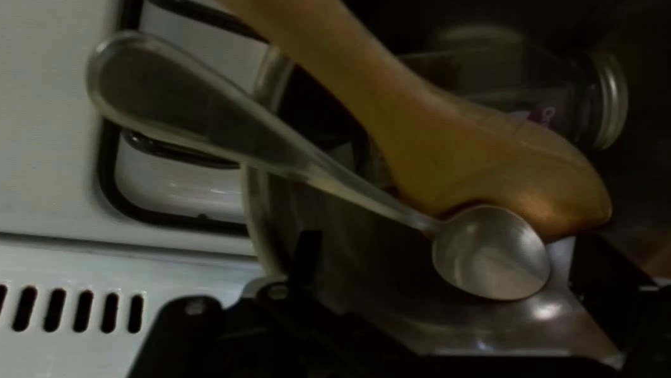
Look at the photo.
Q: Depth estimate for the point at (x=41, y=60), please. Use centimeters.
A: 18.8 cm
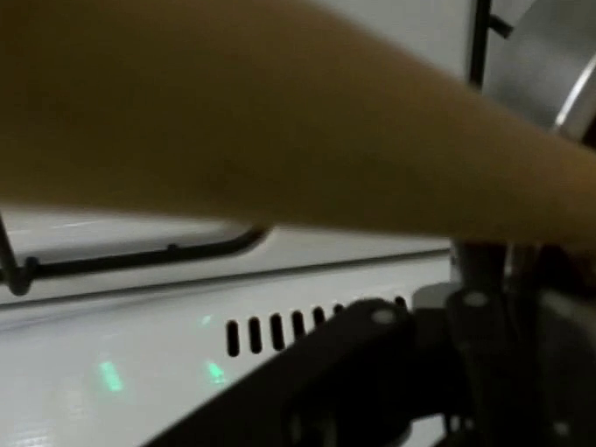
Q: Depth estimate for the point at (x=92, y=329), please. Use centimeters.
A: 33.1 cm
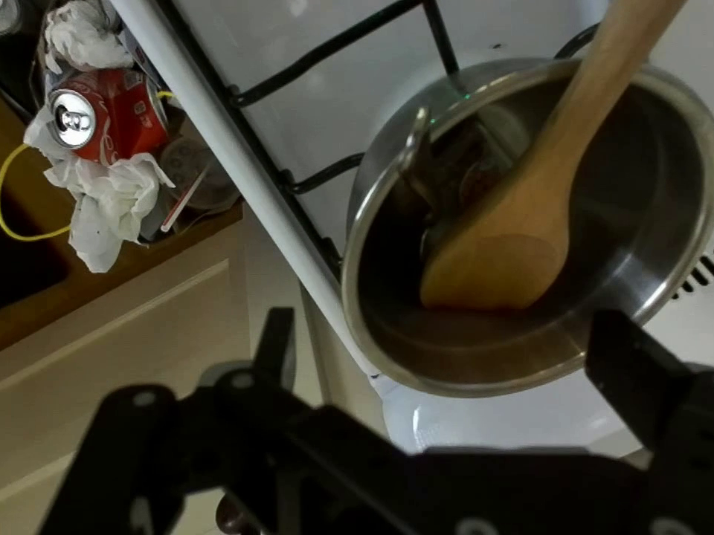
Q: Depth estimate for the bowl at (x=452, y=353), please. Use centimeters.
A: 29.1 cm
